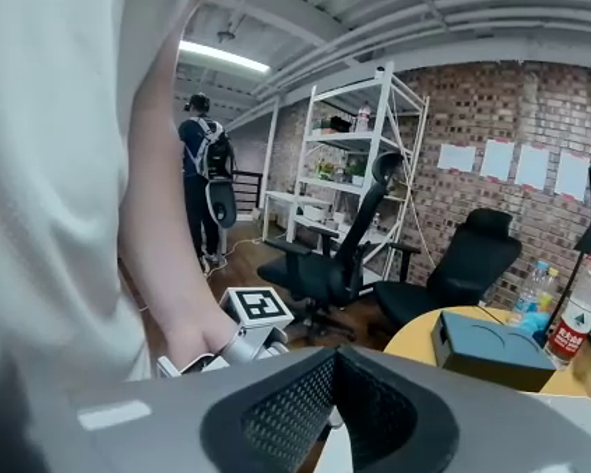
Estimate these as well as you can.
Question: From where this photo was taken, how far away is the spot at (x=338, y=196)?
Answer: 2.52m from the camera.

Question: From where this photo was taken, how far away is the spot at (x=220, y=265)?
Answer: 2.24m from the camera.

Question: From where this photo was taken, how far away is the spot at (x=189, y=76)?
Answer: 3.44m from the camera.

Question: From where this photo was taken, how far away is the spot at (x=319, y=66)?
Answer: 2.32m from the camera.

Question: From where this photo was taken, how far away is the spot at (x=477, y=67)?
Answer: 1.04m from the camera.

